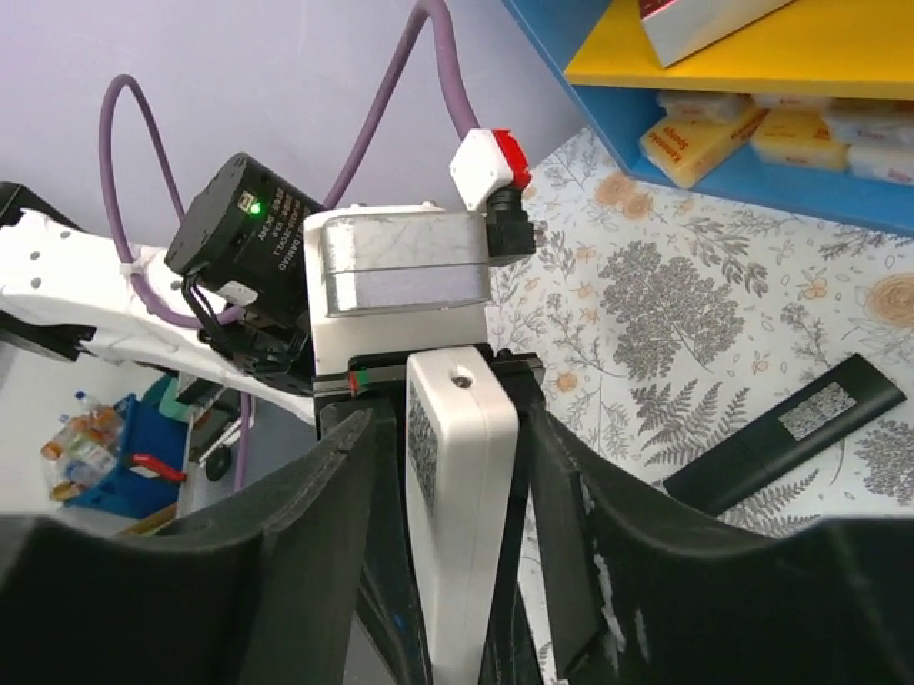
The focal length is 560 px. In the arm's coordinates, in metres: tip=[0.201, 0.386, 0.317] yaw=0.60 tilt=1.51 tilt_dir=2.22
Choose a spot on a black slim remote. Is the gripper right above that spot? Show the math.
Black slim remote: at (843, 400)
Where the gripper would land: (452, 420)
Error right in the picture ≈ 0.082 m
Error up in the picture ≈ 0.102 m
Picture right, in the arm's axes = (cos(yaw), sin(yaw)) = (cos(0.60), sin(0.60)) = (0.825, 0.565)
Picture up, in the arm's axes = (-sin(yaw), cos(yaw)) = (-0.565, 0.825)
Move = error right × picture right + error up × picture up = 0.082 × (0.825, 0.565) + 0.102 × (-0.565, 0.825) = (0.010, 0.130) m
Goal = tip + move = (0.201, 0.386) + (0.010, 0.130) = (0.211, 0.516) m
Distance to move = √(0.010² + 0.130²) = 0.130 m
Lined up (within 0.02 m)? 0.130 ≥ 0.02, so no
